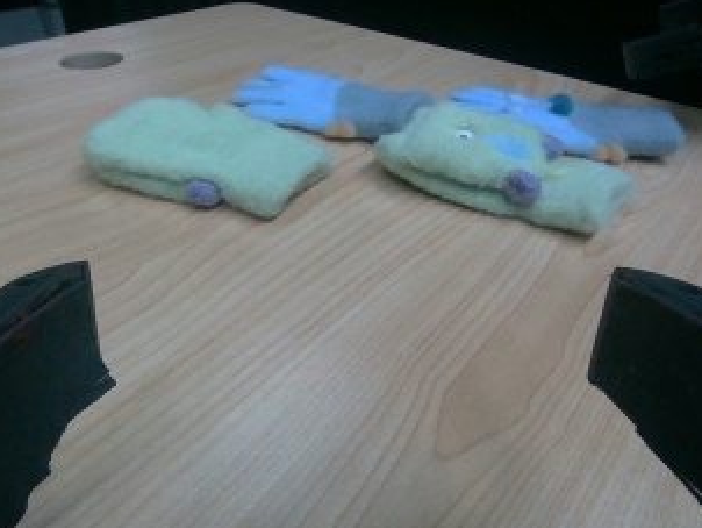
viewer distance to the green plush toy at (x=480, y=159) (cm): 23.7
